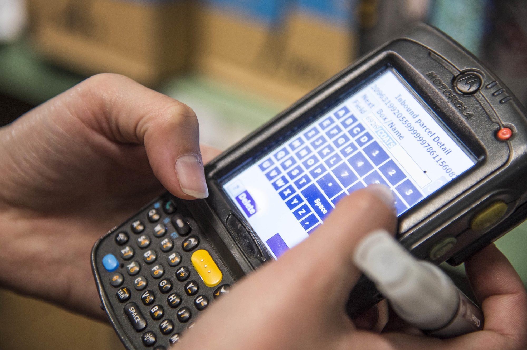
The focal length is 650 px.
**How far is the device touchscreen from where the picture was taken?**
22 cm

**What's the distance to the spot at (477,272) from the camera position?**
23 cm

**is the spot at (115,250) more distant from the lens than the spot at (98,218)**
No

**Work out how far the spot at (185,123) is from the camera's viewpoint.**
23 cm

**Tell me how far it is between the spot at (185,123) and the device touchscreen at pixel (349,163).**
6 cm

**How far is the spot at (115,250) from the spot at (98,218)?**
4 cm

